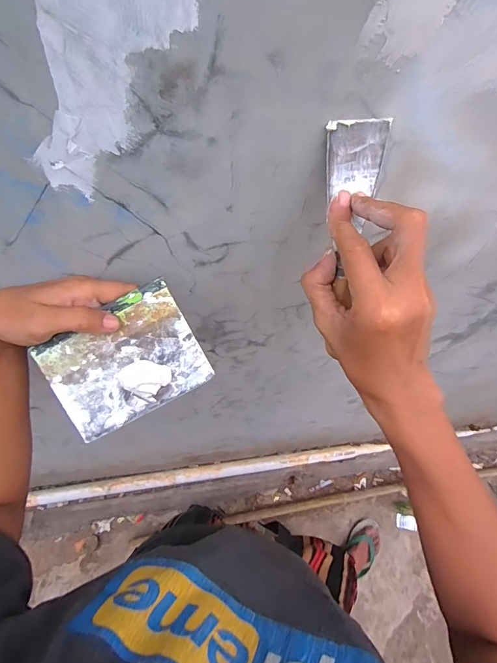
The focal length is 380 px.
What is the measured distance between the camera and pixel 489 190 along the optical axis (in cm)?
29.9

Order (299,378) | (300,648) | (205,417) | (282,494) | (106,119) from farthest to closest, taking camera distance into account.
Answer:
(282,494), (205,417), (299,378), (300,648), (106,119)

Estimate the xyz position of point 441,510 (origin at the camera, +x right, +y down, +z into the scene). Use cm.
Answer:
(13.4, 12.4, 27.4)

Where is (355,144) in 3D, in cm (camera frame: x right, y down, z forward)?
(6.5, -11.3, 23.0)

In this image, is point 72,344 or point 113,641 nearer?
point 113,641

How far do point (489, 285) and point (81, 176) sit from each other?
439 millimetres

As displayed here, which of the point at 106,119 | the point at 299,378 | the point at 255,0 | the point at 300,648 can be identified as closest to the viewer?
the point at 255,0

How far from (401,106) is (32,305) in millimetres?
275

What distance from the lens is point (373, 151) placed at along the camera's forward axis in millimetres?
234

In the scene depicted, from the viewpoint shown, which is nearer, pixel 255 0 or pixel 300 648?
pixel 255 0

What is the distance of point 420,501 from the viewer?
11.15 inches

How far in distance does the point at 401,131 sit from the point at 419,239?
3.07 inches

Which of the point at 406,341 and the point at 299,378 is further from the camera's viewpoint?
the point at 299,378

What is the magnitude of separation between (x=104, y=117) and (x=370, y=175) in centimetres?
16.0

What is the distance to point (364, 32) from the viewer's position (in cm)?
18.0

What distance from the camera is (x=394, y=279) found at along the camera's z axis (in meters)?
0.222

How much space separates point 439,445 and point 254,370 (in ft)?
1.131

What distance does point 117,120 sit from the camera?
0.201 m

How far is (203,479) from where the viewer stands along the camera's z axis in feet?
4.339

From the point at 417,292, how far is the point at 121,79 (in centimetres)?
19.0

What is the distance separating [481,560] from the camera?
0.893ft

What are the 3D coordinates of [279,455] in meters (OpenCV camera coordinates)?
(0.107, 0.428, 1.356)

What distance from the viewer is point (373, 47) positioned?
18.7 centimetres
